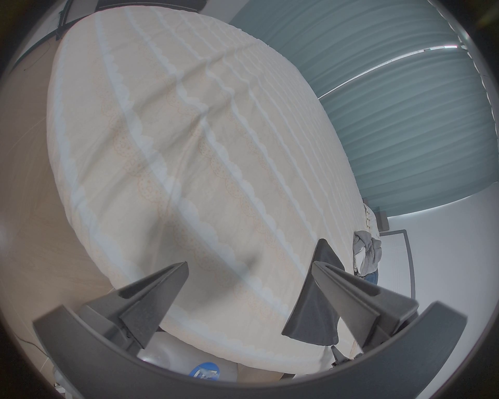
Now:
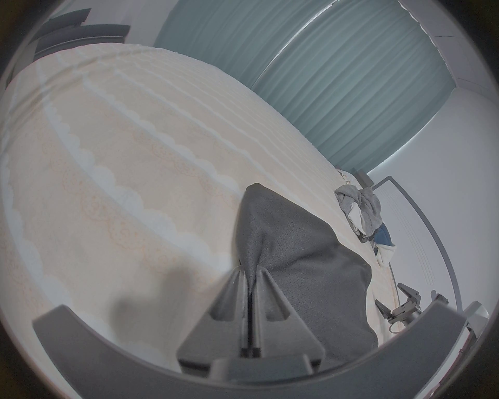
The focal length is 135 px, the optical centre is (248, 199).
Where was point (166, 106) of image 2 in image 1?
[292, 165]
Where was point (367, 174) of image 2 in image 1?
[388, 218]
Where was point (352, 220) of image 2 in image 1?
[356, 260]
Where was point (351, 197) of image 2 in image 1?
[364, 242]
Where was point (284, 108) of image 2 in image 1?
[341, 128]
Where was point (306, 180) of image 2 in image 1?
[341, 226]
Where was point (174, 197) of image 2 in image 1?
[300, 246]
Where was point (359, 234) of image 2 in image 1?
[356, 271]
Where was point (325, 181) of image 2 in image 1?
[351, 221]
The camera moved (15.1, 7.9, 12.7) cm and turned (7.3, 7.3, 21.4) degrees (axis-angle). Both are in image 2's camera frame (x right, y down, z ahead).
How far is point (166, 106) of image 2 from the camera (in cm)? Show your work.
In image 1: (292, 165)
Lens distortion: too large to triangulate
Estimated depth ~ 15.4 cm
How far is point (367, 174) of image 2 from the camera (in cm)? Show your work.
In image 1: (388, 218)
Lens distortion: too large to triangulate
Estimated depth ~ 136.3 cm
